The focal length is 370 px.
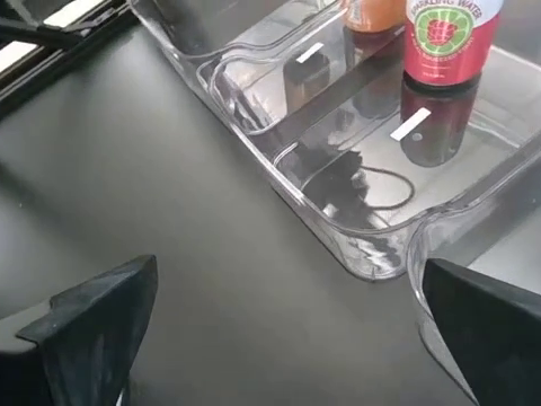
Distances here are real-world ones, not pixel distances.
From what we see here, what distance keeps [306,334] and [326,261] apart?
5.5cm

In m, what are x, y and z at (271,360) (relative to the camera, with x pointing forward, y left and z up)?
(0.250, 0.000, -0.108)

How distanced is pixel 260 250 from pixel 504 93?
238 millimetres

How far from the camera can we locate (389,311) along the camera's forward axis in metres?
0.246

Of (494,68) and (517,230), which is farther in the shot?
(494,68)

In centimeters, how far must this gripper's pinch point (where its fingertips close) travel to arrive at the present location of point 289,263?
17.4

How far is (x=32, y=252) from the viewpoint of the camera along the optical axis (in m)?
0.357

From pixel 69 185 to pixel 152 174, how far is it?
0.105 meters

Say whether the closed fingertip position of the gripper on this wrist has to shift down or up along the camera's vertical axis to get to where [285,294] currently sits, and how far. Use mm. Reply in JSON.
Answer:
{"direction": "down", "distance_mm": 49}

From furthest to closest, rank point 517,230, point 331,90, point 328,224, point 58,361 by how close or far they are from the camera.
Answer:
point 331,90 > point 517,230 > point 328,224 > point 58,361

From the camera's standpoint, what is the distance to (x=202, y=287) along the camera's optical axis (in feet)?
0.954

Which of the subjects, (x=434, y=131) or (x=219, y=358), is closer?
(x=219, y=358)

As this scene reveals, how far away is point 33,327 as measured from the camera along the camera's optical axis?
2.40 inches

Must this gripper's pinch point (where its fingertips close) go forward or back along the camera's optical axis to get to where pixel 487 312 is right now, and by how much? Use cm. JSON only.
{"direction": "back", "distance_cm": 2.7}

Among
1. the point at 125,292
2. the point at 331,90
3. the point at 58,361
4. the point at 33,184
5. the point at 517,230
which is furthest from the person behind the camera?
the point at 33,184

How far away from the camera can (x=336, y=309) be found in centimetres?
25.5

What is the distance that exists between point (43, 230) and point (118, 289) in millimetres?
351

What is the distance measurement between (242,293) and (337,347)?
79mm

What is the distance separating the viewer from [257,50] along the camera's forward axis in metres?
0.417

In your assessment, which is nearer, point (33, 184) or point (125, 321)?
point (125, 321)

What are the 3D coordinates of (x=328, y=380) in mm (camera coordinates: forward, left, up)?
(234, -37, -114)

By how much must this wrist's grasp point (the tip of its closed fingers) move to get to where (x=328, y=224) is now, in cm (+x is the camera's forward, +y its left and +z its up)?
(6.5, -2.1, 0.9)

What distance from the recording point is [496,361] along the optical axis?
0.264 ft

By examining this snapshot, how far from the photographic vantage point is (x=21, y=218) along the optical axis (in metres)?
0.386

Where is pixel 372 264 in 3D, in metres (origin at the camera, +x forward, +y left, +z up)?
(0.263, -0.072, -0.044)

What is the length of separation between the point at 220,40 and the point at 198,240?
0.267m

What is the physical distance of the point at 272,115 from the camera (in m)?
0.361
